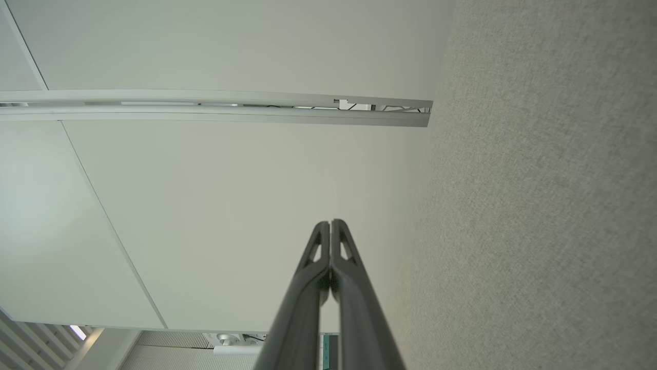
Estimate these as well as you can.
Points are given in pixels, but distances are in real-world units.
[INFO] spatial distance the spot at <343, 203> to the spot at <232, 262>: 42 cm.
[INFO] spatial distance the spot at <312, 24> to the spot at <128, 317>: 120 cm.
[INFO] spatial distance the spot at <215, 295> to the spot at <588, 41>: 105 cm.
